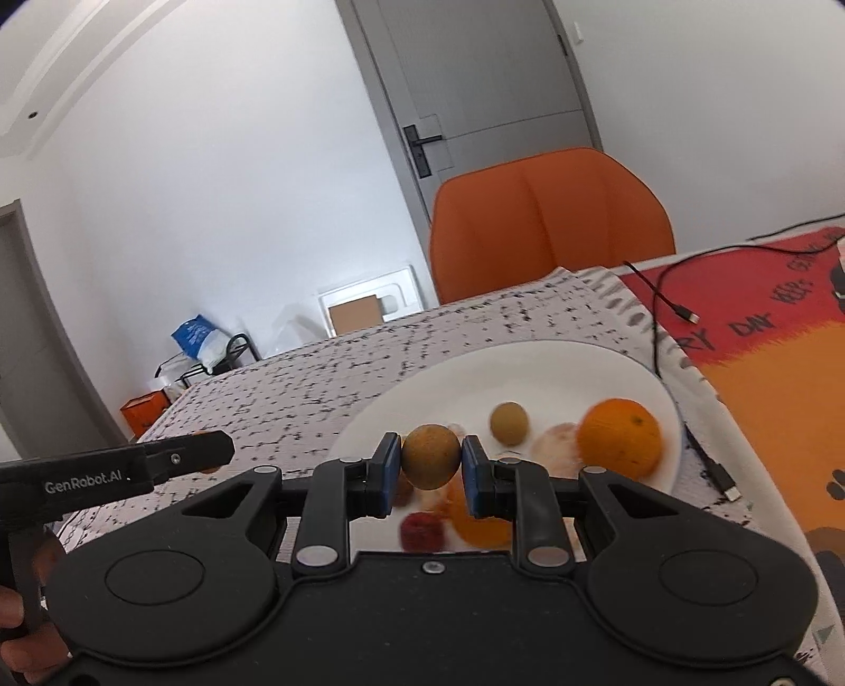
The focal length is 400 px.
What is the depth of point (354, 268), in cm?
174.8
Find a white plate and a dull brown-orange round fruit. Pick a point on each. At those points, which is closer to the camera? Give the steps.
White plate: at (555, 379), depth: about 26.1 cm
Dull brown-orange round fruit: at (432, 448), depth: about 12.3 cm
Compare the depths: 12.3 < 26.1
Closer to the camera: dull brown-orange round fruit
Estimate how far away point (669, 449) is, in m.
0.156
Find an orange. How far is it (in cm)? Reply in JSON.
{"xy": [617, 434], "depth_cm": 15.9}
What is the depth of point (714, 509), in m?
0.150
